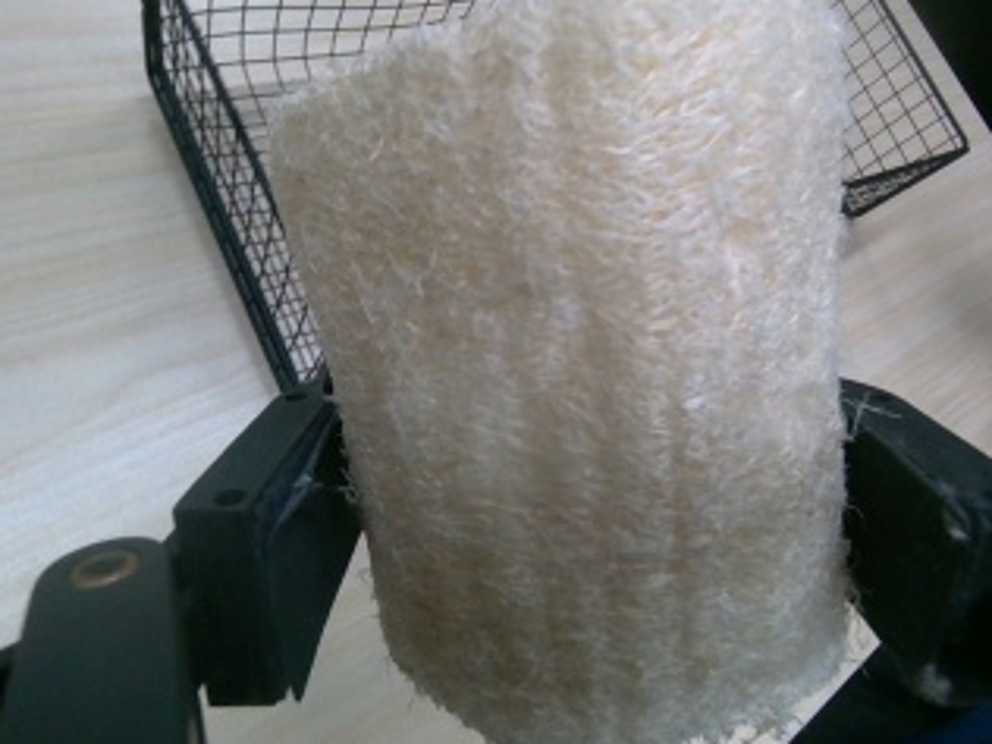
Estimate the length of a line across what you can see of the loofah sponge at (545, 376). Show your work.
True size ≈ 5.2 cm
Edges: (337, 376), (836, 376)
Size in the image = 836 - 337 = 499 px
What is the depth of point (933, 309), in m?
0.438
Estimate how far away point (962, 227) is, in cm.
48.5
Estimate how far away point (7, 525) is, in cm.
20.1
